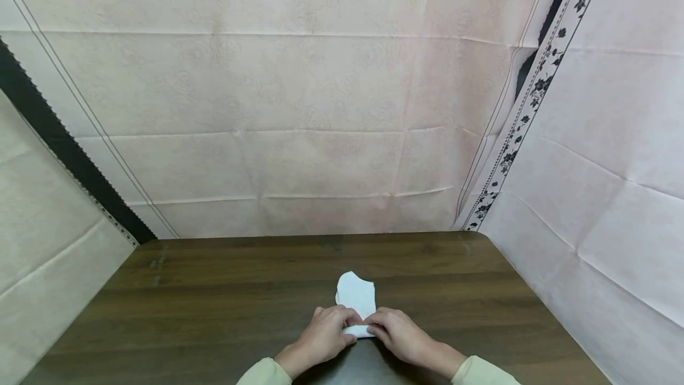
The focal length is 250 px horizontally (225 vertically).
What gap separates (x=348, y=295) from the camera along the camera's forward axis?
556mm

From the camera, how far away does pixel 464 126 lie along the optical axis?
0.574 m

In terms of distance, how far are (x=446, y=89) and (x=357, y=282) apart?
50.5 cm

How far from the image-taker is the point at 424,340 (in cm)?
41.0

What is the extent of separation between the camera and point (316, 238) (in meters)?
0.747

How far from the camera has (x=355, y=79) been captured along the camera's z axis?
46.8 cm

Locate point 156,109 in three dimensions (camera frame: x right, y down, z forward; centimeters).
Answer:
(-35.0, -17.2, 47.3)

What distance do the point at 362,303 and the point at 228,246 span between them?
408 millimetres

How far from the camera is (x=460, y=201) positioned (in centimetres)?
72.5

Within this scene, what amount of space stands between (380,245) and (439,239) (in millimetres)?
184

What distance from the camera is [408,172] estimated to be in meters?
0.623

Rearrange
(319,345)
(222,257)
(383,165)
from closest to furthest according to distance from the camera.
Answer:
(319,345) < (383,165) < (222,257)

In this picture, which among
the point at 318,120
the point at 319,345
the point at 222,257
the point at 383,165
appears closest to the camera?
the point at 319,345

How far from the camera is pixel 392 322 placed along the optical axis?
17.21 inches

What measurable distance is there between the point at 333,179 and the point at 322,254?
0.236m

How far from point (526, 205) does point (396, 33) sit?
21.11 inches

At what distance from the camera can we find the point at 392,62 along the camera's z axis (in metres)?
0.454

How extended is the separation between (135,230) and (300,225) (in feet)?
1.455

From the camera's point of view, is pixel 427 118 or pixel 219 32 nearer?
pixel 219 32

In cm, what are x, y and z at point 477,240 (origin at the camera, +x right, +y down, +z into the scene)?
(40.3, 16.0, 76.4)

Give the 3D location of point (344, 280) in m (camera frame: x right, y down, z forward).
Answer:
(0.002, 0.222, 0.580)

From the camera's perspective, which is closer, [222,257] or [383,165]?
[383,165]

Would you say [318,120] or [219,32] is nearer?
[219,32]
